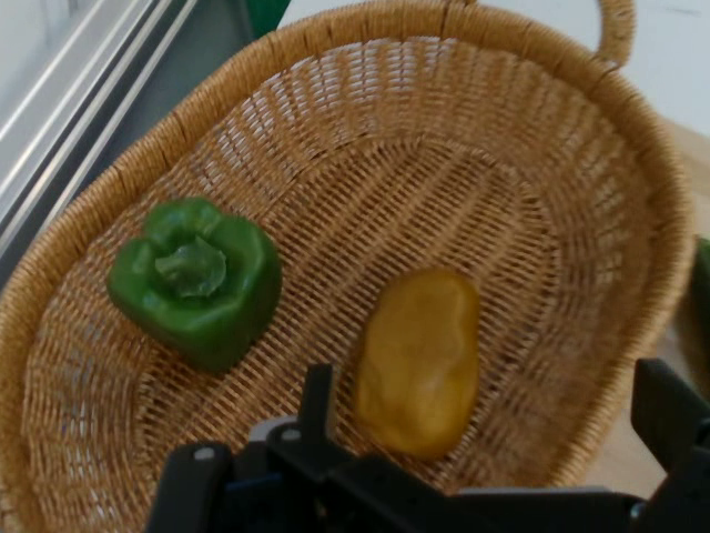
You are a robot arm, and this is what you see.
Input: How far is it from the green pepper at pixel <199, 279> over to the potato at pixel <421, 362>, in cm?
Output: 10.8 cm
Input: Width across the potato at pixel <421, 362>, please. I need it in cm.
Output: 5.4 cm
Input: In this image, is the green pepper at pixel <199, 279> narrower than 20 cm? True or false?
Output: true
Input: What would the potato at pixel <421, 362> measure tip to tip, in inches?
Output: 3.5 in
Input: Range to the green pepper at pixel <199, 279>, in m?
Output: 0.309 m
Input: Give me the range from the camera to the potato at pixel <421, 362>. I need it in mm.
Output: 296 mm
